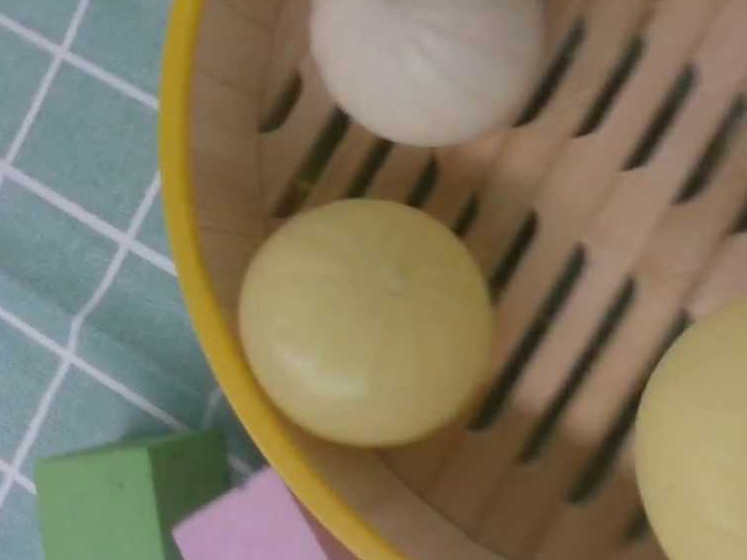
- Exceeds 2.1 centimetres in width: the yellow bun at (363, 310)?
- yes
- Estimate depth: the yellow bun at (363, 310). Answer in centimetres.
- 17.9 centimetres
